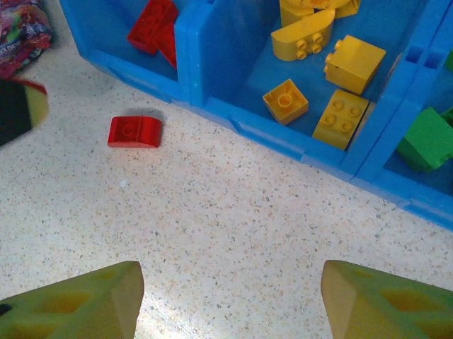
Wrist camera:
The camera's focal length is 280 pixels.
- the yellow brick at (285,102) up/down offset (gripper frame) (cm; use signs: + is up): 1.5
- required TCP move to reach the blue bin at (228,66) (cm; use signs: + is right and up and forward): (-0.1, 4.6, 21.3)
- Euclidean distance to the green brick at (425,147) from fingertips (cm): 20.5
